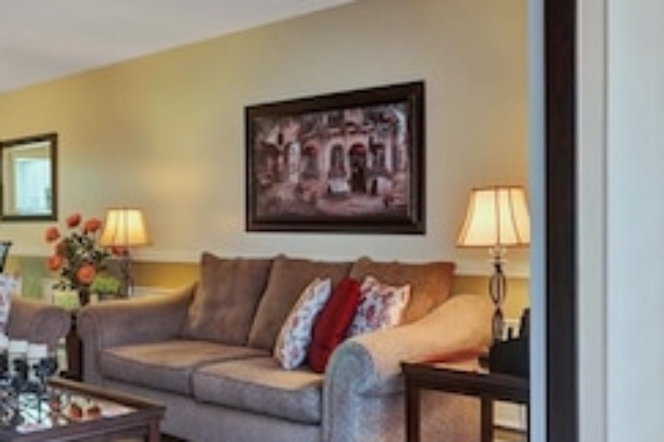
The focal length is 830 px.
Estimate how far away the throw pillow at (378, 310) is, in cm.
378.5
